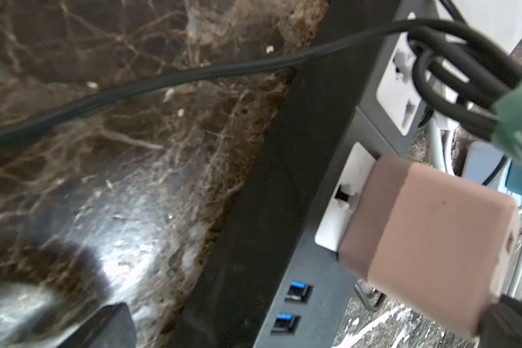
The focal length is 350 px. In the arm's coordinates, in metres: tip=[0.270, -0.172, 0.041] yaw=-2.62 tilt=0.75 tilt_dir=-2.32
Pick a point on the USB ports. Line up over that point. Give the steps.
USB ports: at (284, 322)
Where the gripper would land: (262, 286)
Offset right in the picture ≈ 0.006 m
Offset up in the picture ≈ -0.015 m
Picture right, in the arm's axes = (cos(yaw), sin(yaw)) = (cos(-2.62), sin(-2.62)) = (-0.867, -0.498)
Picture up, in the arm's axes = (-sin(yaw), cos(yaw)) = (0.498, -0.867)
Move = offset right * picture right + offset up * picture up = 0.006 * (-0.867, -0.498) + (-0.015) * (0.498, -0.867) = (-0.013, 0.010) m
Goal = tip + move = (0.270, -0.172) + (-0.013, 0.010) = (0.257, -0.162) m
Length of the move = sqrt((-0.013)^2 + 0.010^2) = 0.016 m
Lined up before moving (within 0.02 m)? 0.016 < 0.02, so yes
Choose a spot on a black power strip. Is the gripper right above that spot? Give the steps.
Black power strip: at (293, 163)
Where the gripper would land: (262, 286)
Offset right in the picture ≈ 0.021 m
Offset up in the picture ≈ 0.030 m
Picture right, in the arm's axes = (cos(yaw), sin(yaw)) = (cos(-2.62), sin(-2.62)) = (-0.867, -0.498)
Picture up, in the arm's axes = (-sin(yaw), cos(yaw)) = (0.498, -0.867)
Move = offset right * picture right + offset up * picture up = 0.021 * (-0.867, -0.498) + 0.030 * (0.498, -0.867) = (-0.003, -0.036) m
Goal = tip + move = (0.270, -0.172) + (-0.003, -0.036) = (0.267, -0.208) m
Length of the move = sqrt((-0.003)^2 + (-0.036)^2) = 0.036 m
Lined up (within 0.02 m)? 0.036 >= 0.02, so no
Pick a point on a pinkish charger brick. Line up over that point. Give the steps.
Pinkish charger brick: at (430, 239)
Where the gripper would land: (262, 286)
Offset right in the picture ≈ 0.041 m
Offset up in the picture ≈ 0.012 m
Picture right, in the arm's axes = (cos(yaw), sin(yaw)) = (cos(-2.62), sin(-2.62)) = (-0.867, -0.498)
Picture up, in the arm's axes = (-sin(yaw), cos(yaw)) = (0.498, -0.867)
Move = offset right * picture right + offset up * picture up = 0.041 * (-0.867, -0.498) + 0.012 * (0.498, -0.867) = (-0.030, -0.031) m
Goal = tip + move = (0.270, -0.172) + (-0.030, -0.031) = (0.240, -0.203) m
Length of the move = sqrt((-0.030)^2 + (-0.031)^2) = 0.043 m
Lined up before moving (within 0.02 m)? 0.043 >= 0.02, so no
